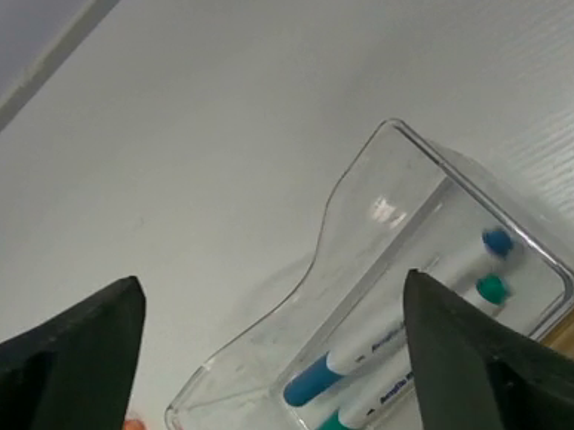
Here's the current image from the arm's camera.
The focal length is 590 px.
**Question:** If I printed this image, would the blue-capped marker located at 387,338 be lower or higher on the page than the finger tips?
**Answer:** The blue-capped marker located at 387,338 is lower in the image.

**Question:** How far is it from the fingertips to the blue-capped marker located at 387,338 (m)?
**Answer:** Looks like 0.120 m.

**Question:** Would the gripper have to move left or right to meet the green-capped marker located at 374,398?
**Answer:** Right for the green-capped marker located at 374,398.

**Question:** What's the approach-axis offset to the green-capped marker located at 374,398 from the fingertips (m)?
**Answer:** Roughly 0.019 m.

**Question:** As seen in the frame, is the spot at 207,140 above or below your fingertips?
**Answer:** In the frame, the spot at 207,140 is above the fingertips.

